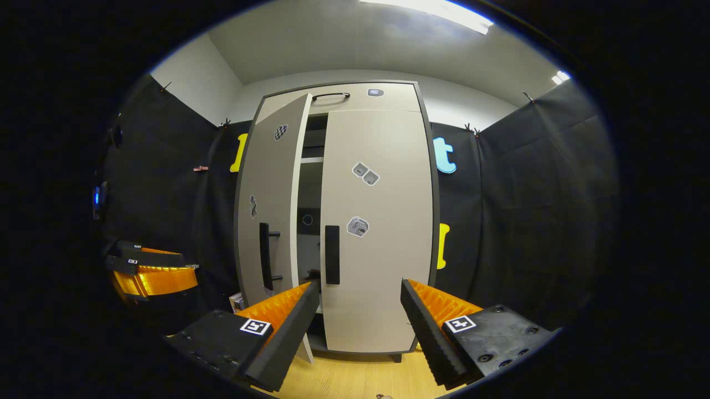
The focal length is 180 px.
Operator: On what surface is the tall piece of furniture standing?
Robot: The tall piece of furniture is standing on a light wooden floor.
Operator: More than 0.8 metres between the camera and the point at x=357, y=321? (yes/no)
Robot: No.
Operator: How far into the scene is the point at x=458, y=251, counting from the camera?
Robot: It's about 0.927 metres away.
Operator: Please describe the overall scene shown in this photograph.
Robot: A tall, pale cabinet with dark edges stands on a light wooden floor, and its left door is partly open. Dark curtains or panels surround it, with colourful shapes attached on either side. Black and orange gripper fingers extend into the view from the bottom.
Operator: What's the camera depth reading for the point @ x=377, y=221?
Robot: 0.374 metres from the camera.
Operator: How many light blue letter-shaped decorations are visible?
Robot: One.
